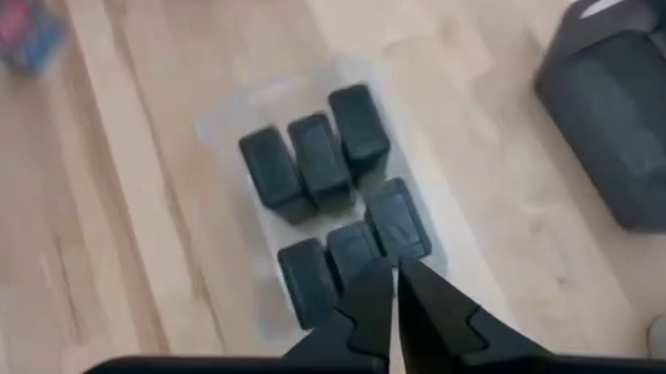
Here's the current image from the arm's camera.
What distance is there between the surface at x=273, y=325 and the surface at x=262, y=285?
1.4 in
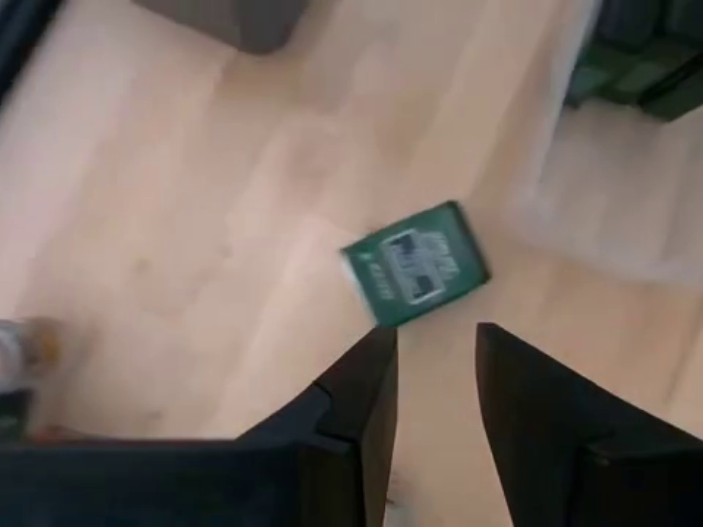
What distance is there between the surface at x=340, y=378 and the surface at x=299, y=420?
0.6 in
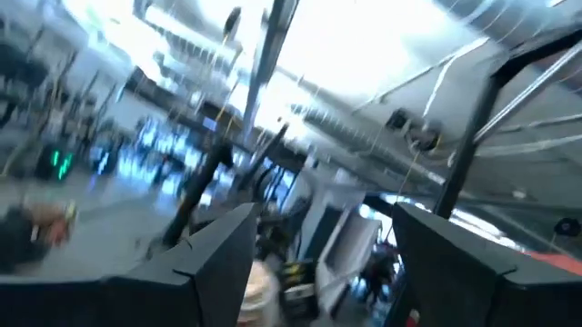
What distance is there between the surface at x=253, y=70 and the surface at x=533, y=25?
105.4 in
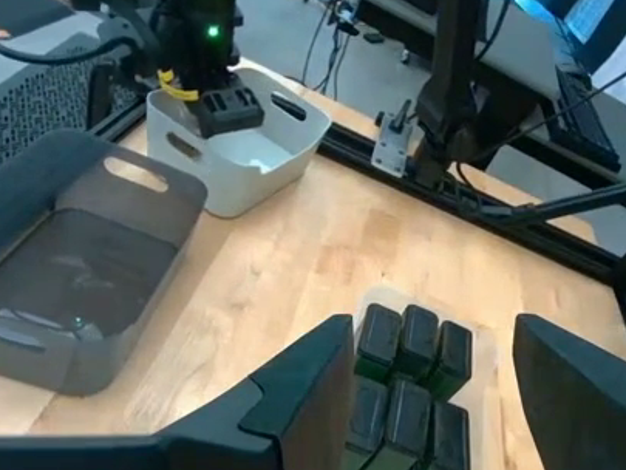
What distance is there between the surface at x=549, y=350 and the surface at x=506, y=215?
27.2 in
